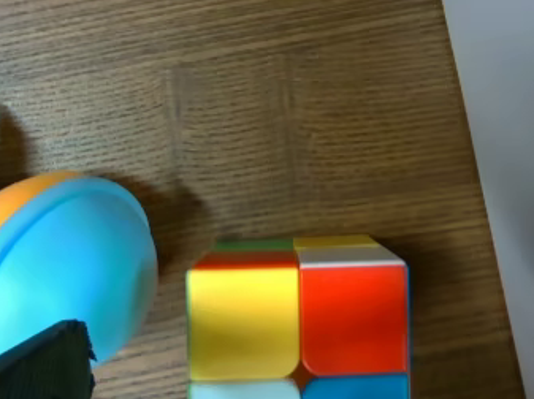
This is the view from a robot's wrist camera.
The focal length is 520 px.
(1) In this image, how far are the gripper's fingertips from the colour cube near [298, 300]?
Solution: I estimate 0.021 m.
